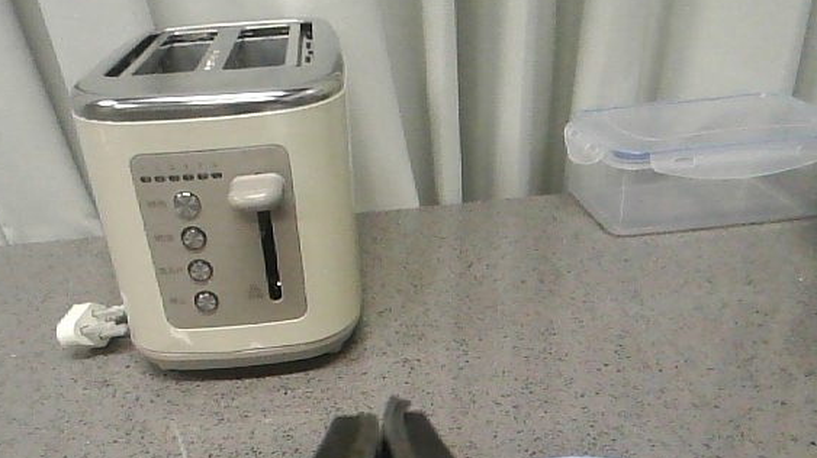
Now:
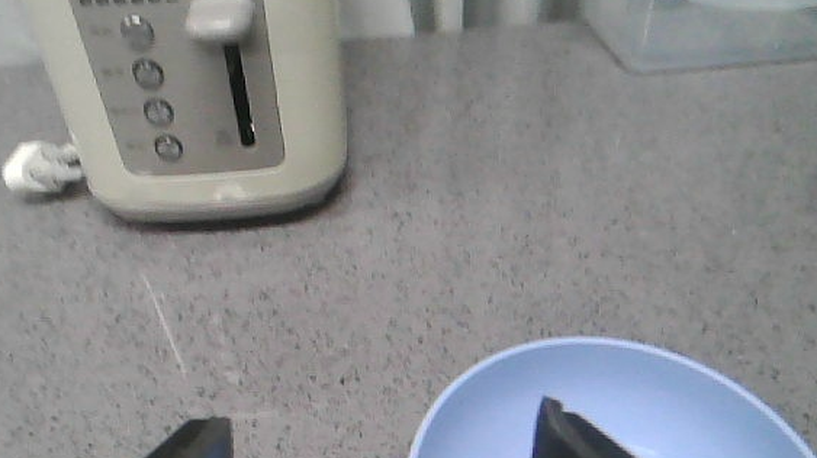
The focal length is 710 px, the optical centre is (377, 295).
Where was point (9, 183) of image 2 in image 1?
[61, 339]
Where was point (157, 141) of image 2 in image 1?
[197, 296]
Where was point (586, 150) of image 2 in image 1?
[577, 302]
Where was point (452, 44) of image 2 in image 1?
[453, 214]
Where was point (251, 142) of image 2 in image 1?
[278, 296]
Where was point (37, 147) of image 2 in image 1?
[87, 307]
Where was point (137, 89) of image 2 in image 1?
[183, 251]
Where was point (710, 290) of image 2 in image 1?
[698, 424]
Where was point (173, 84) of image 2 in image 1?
[214, 247]
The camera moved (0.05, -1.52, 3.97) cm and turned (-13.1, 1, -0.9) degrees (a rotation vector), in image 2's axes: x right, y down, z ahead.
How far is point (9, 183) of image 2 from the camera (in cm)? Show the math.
In image 1: (61, 339)
Lens distortion: small
Without the rotation = (61, 339) rotated by (13.1, -1, 0.9) degrees = (42, 170)
Disparity in x = 42 − 9 = 33 px
Pixels from centre = 42 − 377 = -335 px
Depth = (focal length × move right − pixels from centre × move ahead) ÷ disparity = (710 × 0.05 − (-335) × 3.97) ÷ 33 = (35.5 − (-1329.95)) ÷ 33 = 1365.45 ÷ 33 = 41.4 cm
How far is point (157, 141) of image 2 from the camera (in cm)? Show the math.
In image 1: (197, 296)
Lens distortion: small
Without the rotation = (197, 296) rotated by (13.1, -1, 0.9) degrees = (180, 127)
Disparity in x = 180 − 157 = 23 px
Pixels from centre = 180 − 377 = -197 px
Depth = (focal length × move right − pixels from centre × move ahead) ÷ disparity = (710 × 0.05 − (-197) × 3.97) ÷ 23 = (35.5 − (-782.09)) ÷ 23 = 817.59 ÷ 23 = 35.5 cm
